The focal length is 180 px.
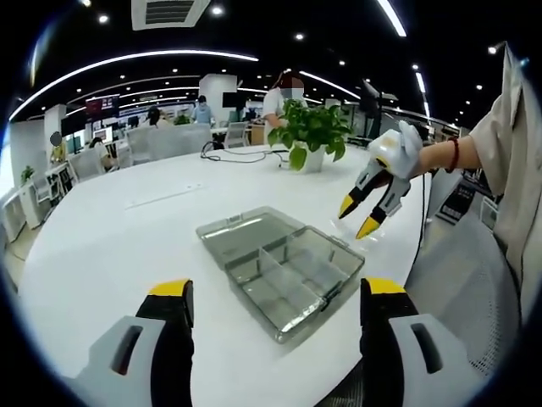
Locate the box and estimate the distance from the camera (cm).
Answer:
(334,254), 26.4 cm

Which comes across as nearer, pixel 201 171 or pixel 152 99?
pixel 201 171

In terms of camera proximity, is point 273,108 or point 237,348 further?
point 273,108

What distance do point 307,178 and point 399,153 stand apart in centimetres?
48.1

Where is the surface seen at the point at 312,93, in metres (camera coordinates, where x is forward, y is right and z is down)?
(4.832, 1.174, -3.468)

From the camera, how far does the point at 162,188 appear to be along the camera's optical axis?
51.8 cm

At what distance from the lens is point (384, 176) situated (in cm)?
26.9

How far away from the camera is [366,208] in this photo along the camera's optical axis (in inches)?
18.75

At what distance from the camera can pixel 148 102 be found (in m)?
4.19

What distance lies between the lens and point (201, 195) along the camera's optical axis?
1.603 ft

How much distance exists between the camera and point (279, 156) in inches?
39.12

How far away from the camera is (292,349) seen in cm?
15.0

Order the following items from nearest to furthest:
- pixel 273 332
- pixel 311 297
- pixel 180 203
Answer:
pixel 273 332
pixel 311 297
pixel 180 203

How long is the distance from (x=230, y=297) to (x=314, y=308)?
11.6 centimetres

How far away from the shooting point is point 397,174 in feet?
0.71

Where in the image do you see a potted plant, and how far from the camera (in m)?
(308, 136), 0.653 m

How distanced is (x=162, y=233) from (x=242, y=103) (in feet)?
13.26

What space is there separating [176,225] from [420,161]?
19.50 inches

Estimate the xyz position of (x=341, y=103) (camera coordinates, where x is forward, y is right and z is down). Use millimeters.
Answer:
(4752, 2114, -3169)
